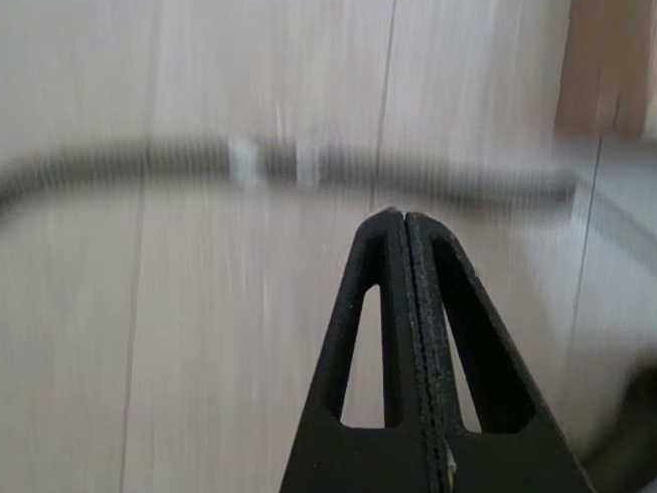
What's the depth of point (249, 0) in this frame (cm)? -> 56.5
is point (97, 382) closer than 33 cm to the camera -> Nope.
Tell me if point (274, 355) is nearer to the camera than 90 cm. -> Yep.
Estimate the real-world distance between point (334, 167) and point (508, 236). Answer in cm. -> 17.2
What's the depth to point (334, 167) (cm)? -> 58.4
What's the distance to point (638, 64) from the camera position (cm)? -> 45.4
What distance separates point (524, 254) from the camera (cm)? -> 60.0
